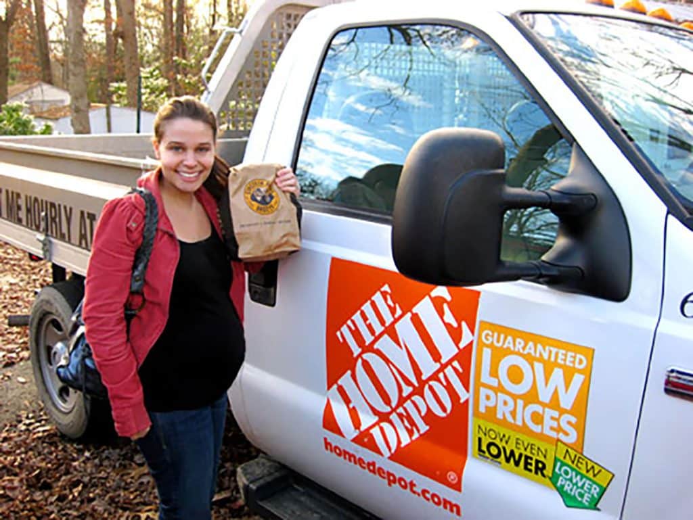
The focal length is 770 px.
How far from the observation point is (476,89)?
2.22m

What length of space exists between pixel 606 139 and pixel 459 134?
0.47 meters

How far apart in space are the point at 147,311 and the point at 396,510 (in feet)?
3.22

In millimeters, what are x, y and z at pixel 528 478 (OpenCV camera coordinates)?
(469, 564, 1977)

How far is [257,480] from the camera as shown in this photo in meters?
2.80

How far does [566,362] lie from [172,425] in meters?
1.17

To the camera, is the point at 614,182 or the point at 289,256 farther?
the point at 289,256

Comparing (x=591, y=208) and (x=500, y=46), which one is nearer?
(x=591, y=208)

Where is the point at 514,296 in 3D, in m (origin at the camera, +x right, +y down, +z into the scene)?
(0.43, 0.09, 1.98)

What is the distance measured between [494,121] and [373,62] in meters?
0.60

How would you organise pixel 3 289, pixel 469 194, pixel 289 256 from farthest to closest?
pixel 3 289 → pixel 289 256 → pixel 469 194

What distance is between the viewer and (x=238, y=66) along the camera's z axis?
393 cm

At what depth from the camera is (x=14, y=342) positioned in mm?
5863

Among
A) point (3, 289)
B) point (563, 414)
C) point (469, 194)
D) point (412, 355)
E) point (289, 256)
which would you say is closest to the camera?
point (469, 194)

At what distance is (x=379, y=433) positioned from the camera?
2.36 meters

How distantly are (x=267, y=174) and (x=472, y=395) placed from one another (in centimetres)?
100

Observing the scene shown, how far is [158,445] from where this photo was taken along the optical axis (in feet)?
7.59

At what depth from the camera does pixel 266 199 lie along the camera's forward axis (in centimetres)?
249

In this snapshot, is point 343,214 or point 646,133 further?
point 343,214

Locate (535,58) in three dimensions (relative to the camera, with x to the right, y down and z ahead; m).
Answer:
(0.49, -0.52, 1.99)

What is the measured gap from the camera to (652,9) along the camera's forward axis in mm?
2725

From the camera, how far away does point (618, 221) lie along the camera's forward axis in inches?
68.8

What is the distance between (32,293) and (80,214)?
4.08 meters
